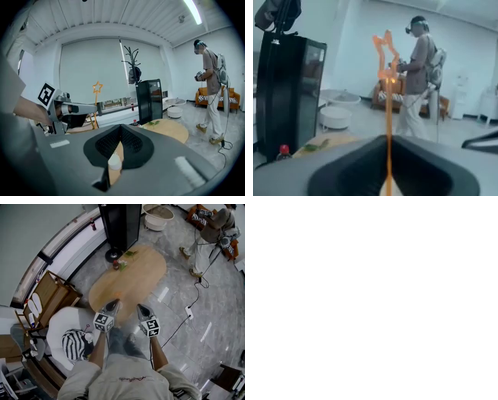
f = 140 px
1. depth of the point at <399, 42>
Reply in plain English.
Looks like 3.19 m.
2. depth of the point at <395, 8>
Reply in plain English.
Looks like 3.00 m.
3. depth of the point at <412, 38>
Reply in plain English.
Looks like 3.14 m.
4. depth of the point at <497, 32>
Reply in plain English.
Looks like 2.92 m.
